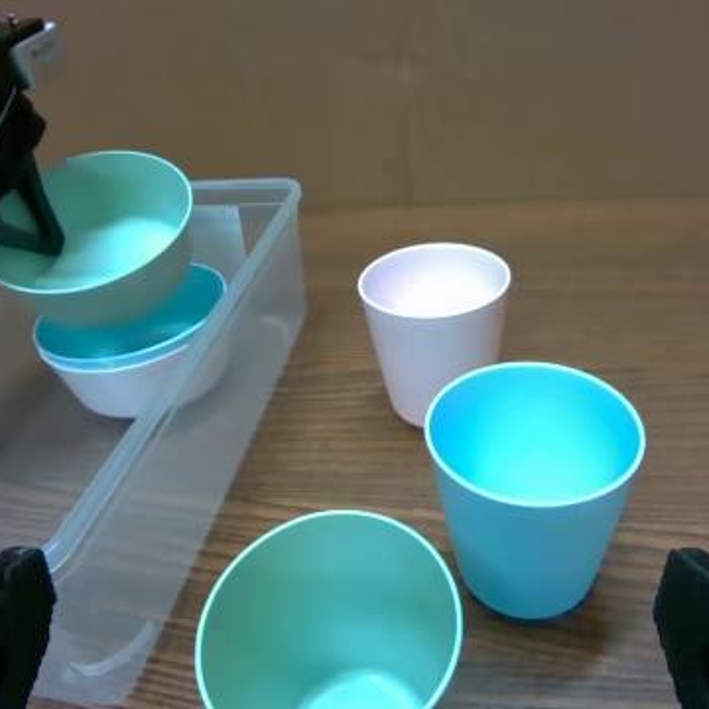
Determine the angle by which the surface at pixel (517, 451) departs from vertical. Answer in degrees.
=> 15 degrees
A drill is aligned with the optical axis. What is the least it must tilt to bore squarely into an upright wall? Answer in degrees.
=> 35 degrees
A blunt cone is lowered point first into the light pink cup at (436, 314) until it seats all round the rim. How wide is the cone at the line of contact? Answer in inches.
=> 3 inches
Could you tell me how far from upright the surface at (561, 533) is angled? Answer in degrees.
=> 8 degrees
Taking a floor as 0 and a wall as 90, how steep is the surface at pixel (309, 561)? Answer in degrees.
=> 84 degrees
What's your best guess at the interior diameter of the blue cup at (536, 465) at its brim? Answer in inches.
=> 3 inches
